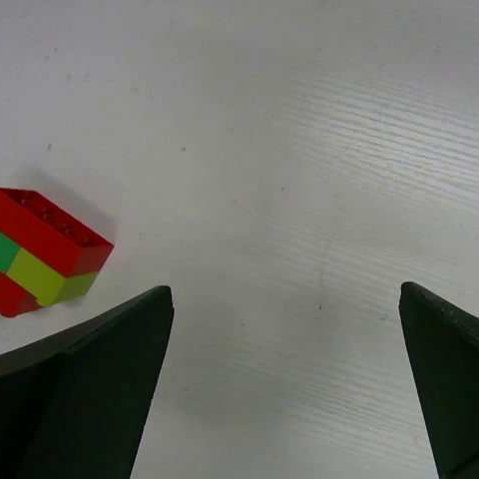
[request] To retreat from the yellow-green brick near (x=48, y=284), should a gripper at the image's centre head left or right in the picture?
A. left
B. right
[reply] B
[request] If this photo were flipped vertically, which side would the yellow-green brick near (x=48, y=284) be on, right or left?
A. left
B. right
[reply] A
